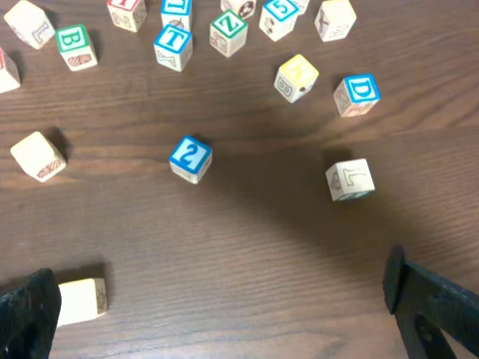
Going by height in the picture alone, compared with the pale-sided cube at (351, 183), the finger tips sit lower.
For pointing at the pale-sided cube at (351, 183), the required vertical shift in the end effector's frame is down.
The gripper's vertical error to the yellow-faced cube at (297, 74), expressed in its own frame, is 1.2 in up.
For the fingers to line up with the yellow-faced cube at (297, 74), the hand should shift 3.1 in to the right.
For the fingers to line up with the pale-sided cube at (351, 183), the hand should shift 4.7 in to the right.
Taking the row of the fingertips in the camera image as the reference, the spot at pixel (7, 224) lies above it.
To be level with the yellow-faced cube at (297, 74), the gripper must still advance 10.5 in.
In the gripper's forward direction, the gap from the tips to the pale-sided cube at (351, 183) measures 7.5 in.
